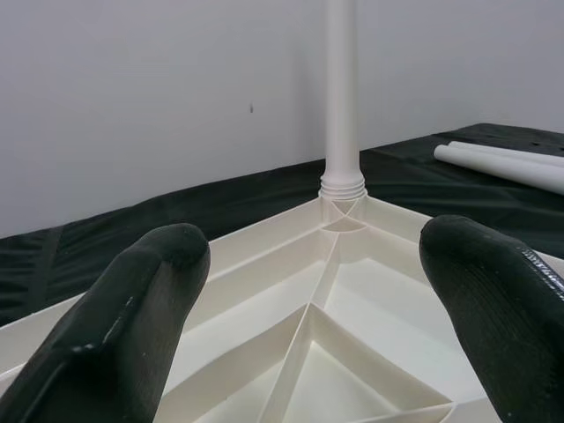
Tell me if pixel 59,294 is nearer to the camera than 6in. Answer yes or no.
No.

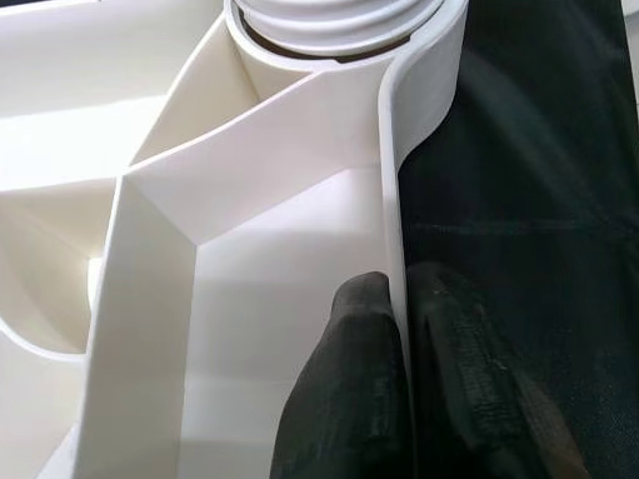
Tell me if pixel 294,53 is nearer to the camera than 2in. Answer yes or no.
No.

